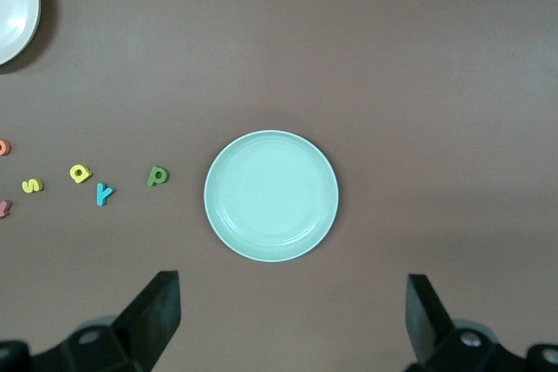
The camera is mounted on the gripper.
**Question:** Measured side to side, is the green plate seen at [272, 194] larger than 31 centimetres? Answer yes or no.
**Answer:** No

**Question:** How far back from the lens is the green plate seen at [272, 194]?
**Answer:** Estimated at 59.5 centimetres.

